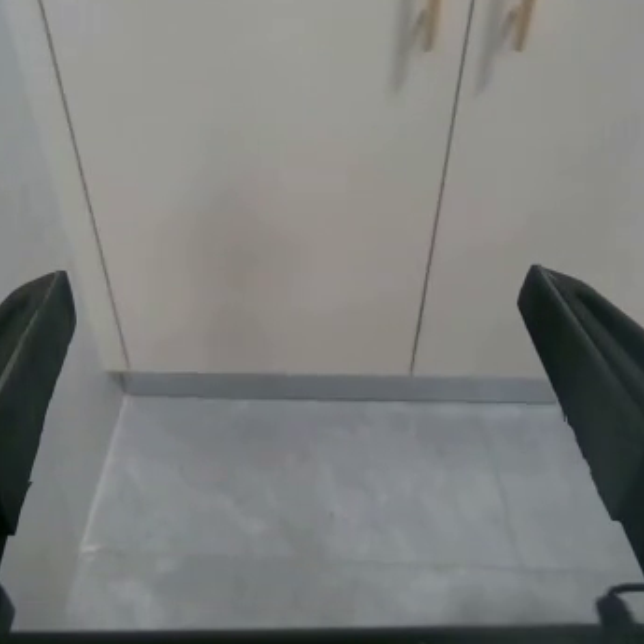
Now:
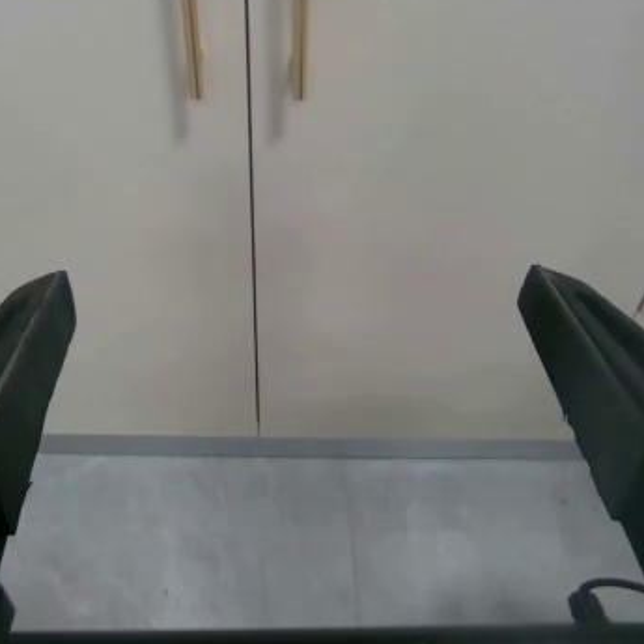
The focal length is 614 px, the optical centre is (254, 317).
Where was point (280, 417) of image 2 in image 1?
[437, 356]
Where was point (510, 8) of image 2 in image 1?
out of view
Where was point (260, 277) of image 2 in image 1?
[442, 218]
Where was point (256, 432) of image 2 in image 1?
[409, 371]
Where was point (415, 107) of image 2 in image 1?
[611, 57]
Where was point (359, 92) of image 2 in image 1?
[564, 44]
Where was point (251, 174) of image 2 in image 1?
[452, 121]
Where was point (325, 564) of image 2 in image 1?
[473, 493]
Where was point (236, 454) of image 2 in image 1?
[374, 399]
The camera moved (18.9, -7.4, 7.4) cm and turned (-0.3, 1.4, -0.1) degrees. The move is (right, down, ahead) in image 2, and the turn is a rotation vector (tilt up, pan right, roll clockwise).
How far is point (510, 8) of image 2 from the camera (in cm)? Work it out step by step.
Match in image 1: out of view, so can't triangulate
Estimated depth ≈ 44.9 cm
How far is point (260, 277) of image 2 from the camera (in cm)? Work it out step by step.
Match in image 1: (442, 218)
Lens distortion: small
Without the rotation = (442, 218) rotated by (0.3, -1.4, 0.1) degrees = (426, 216)
Parallax in x = 426 - 260 = 166 px
Pixels from centre = 426 - 254 = 172 px
Depth = (focal length × move right - pixels from centre × move ahead) / parallax = (614 × 18.9 - 172 × 7.4) / 166 = (11604.6 - 1272.8) / 166 = 10331.8 / 166 = 62.2 cm
